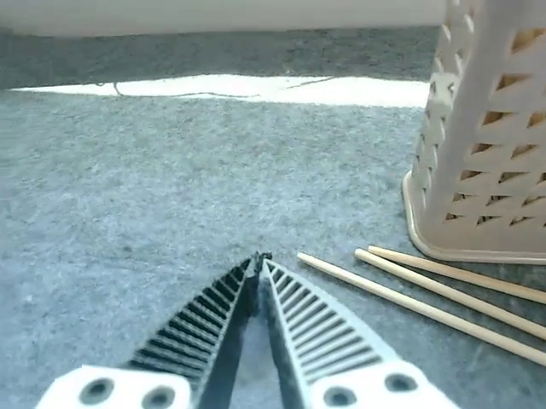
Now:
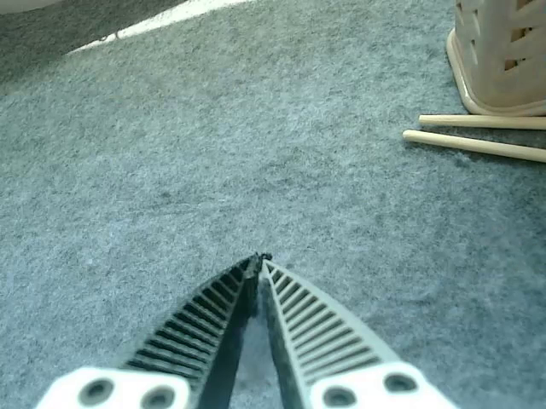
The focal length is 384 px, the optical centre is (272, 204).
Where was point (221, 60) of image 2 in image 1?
[209, 138]
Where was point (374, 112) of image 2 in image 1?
[336, 222]
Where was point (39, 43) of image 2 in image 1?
[33, 67]
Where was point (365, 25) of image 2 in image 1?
[340, 146]
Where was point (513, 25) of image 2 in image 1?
[457, 189]
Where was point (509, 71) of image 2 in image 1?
[449, 221]
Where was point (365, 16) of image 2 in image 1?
[342, 139]
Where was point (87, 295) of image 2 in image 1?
[15, 333]
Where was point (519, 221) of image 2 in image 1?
[440, 349]
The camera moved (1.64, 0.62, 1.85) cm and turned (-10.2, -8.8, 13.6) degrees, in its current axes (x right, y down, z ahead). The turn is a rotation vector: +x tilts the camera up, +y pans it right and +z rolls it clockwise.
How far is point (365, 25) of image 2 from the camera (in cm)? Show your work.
In image 1: (340, 146)
Lens distortion: small
Without the rotation = (340, 146) rotated by (10.2, 8.8, -13.6) degrees = (382, 47)
Shift in y = 47 - 25 = 22 px
Pixels from centre = 47 - 204 = -157 px
Depth = (focal length * move down - pixels from centre * move ahead) / shift = (384 * 0.62 - (-157) * 1.85) / 22 = (238.08 - (-290.45)) / 22 = 528.53 / 22 = 24.0 cm
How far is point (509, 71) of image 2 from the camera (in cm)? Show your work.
In image 1: (449, 221)
Lens distortion: small
Without the rotation = (449, 221) rotated by (10.2, 8.8, -13.6) degrees = (521, 97)
Shift in y = 97 - 71 = 26 px
Pixels from centre = 97 - 204 = -107 px
Depth = (focal length * move down - pixels from centre * move ahead) / shift = (384 * 0.62 - (-107) * 1.85) / 26 = (238.08 - (-197.95)) / 26 = 436.03 / 26 = 16.8 cm
